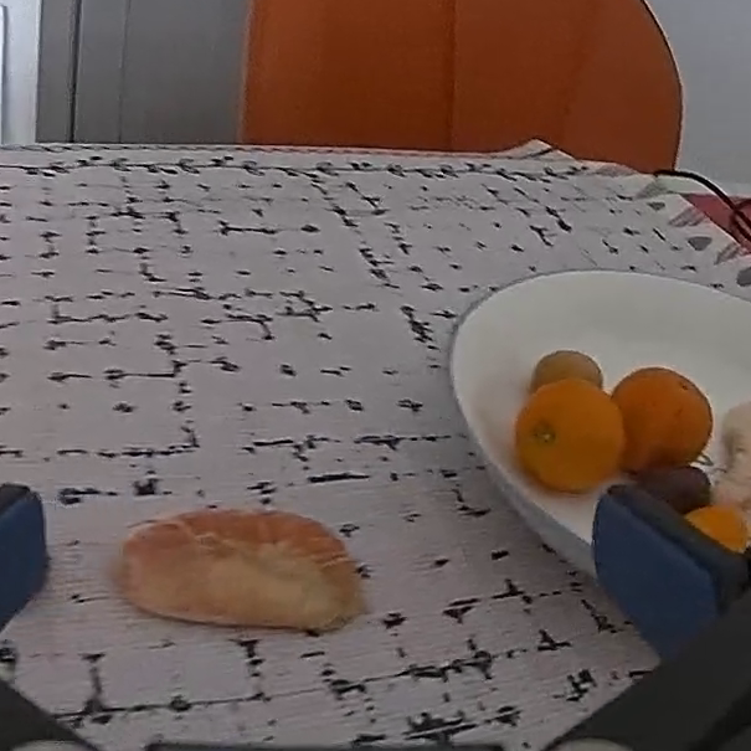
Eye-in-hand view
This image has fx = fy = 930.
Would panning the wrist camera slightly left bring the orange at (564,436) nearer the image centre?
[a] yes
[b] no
b

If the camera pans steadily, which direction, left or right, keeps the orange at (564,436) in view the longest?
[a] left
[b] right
b

